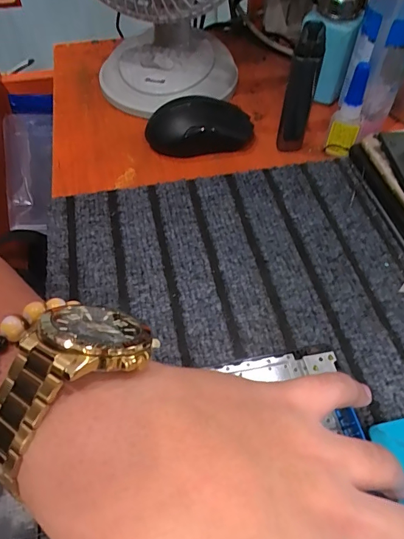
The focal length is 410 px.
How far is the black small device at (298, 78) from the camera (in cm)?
36.9
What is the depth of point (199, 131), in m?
0.384
